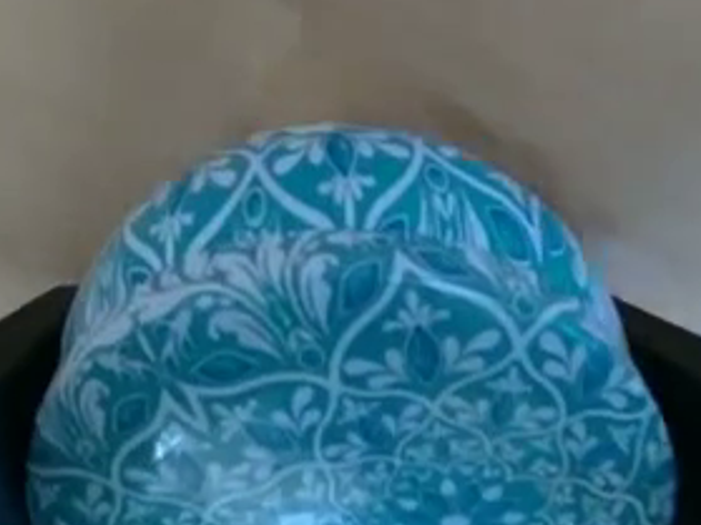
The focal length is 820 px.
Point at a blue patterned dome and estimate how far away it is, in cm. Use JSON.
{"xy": [353, 458], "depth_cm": 7.0}
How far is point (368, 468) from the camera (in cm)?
7.0
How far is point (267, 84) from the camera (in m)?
0.092
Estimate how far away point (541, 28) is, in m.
0.087
